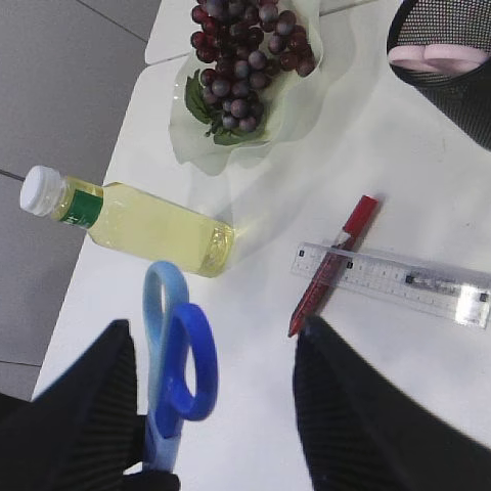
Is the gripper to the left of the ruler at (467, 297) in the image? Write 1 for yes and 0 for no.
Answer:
1
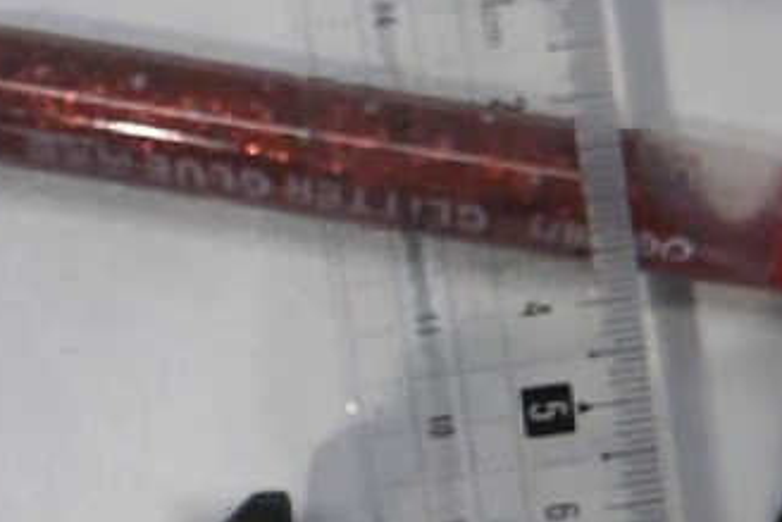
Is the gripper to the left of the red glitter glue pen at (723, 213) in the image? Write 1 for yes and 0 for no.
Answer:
1
